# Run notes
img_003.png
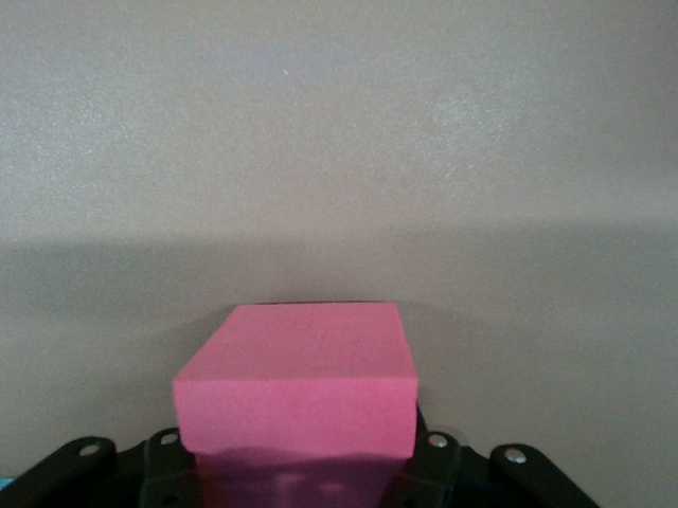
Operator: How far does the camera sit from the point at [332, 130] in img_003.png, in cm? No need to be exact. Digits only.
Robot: 15
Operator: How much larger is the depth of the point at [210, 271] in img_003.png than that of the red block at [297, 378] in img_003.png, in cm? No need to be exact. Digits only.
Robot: 6
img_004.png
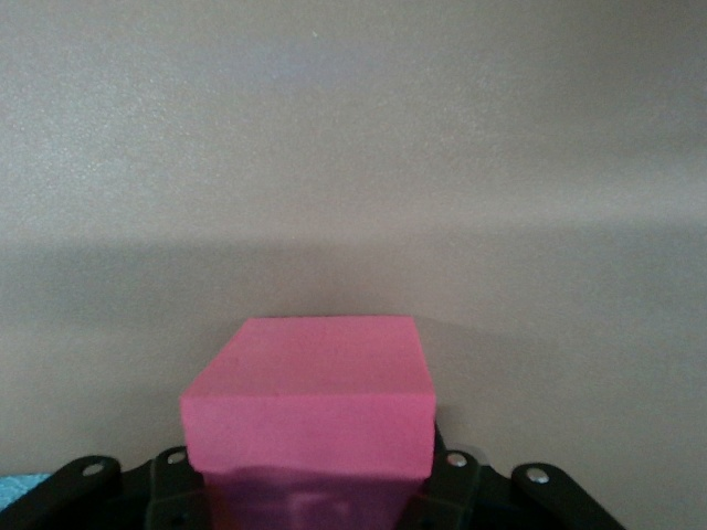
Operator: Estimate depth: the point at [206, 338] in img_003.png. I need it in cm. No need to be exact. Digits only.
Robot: 16
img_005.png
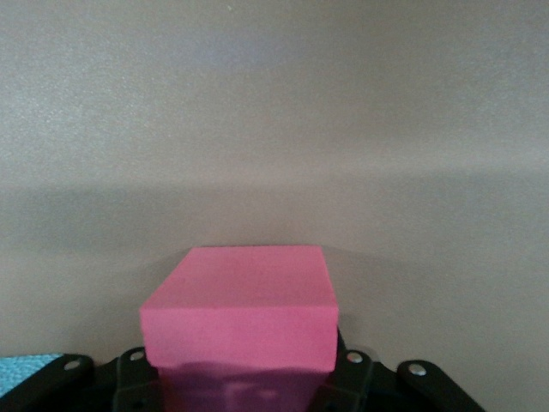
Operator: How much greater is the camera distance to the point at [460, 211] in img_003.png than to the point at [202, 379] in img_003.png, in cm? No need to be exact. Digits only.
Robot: 6
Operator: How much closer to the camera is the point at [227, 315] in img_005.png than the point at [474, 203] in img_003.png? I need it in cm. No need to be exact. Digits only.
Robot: 6
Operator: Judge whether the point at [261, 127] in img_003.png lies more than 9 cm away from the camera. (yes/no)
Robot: Yes
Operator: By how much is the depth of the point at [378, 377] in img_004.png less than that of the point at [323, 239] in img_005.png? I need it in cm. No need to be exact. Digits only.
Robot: 5
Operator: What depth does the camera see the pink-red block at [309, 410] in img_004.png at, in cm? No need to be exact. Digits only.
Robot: 10
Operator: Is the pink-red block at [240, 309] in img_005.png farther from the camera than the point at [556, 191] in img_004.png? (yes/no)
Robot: No
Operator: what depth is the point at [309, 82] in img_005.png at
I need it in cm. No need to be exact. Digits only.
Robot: 14
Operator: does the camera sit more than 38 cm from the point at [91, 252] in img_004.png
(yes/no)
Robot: No
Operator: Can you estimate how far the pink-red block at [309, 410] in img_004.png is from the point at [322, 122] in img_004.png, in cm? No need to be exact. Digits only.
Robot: 10
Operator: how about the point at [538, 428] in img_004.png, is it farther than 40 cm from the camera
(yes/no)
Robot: No
